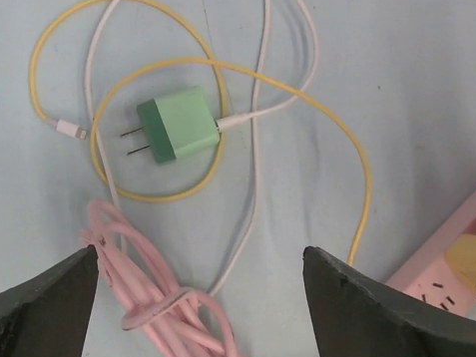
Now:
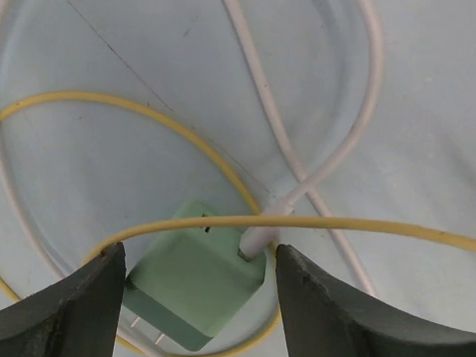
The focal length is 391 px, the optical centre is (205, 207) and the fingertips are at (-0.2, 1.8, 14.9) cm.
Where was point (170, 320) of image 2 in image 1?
[159, 134]
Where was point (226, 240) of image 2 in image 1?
[212, 111]
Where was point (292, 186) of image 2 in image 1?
[247, 111]
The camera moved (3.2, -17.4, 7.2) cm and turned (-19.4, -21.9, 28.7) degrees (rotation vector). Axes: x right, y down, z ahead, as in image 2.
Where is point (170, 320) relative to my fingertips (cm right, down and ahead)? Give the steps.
Same point in image 1: (159, 134)
Lens distortion: small
Without the rotation = (159, 134) rotated by (19.4, 21.9, -28.7) degrees = (239, -18)
Shift in y = -18 - 320 = -338 px
Pixels from centre = -18 - 207 = -225 px
Depth = (focal length * move down - pixels from centre * move ahead) / shift = (391 * (-17.4) - (-225) * 7.2) / (-338) = (-6803.4 - (-1620)) / (-338) = -5183.4 / (-338) = 15.3 cm
Right of the camera = (x - centre x) * depth / focal length = (170 - 205) * 15.3 / 391 = -1.4 cm
Down from the camera = (y - centre y) * depth / focal length = (320 - 207) * 15.3 / 391 = 4.4 cm
From the fingertips = (right, down, depth) - fingertips = (-1.4, 4.4, 15.3) - (-0.2, 1.8, 14.9) = (-1.2, 2.6, 0.4) cm
Between the fingers? no
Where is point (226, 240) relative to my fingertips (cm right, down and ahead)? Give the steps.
Same point in image 1: (212, 111)
Lens distortion: small
Without the rotation = (212, 111) rotated by (19.4, 21.9, -28.7) degrees = (280, -87)
Shift in y = -87 - 240 = -327 px
Pixels from centre = -87 - 207 = -294 px
Depth = (focal length * move down - pixels from centre * move ahead) / shift = (391 * (-17.4) - (-294) * 7.2) / (-327) = (-6803.4 - (-2116.8)) / (-327) = -4686.6 / (-327) = 14.3 cm
Right of the camera = (x - centre x) * depth / focal length = (226 - 205) * 14.3 / 391 = 0.8 cm
Down from the camera = (y - centre y) * depth / focal length = (240 - 207) * 14.3 / 391 = 1.2 cm
From the fingertips = (right, down, depth) - fingertips = (0.8, 1.2, 14.3) - (-0.2, 1.8, 14.9) = (1.0, -0.6, -0.6) cm
Between the fingers? yes
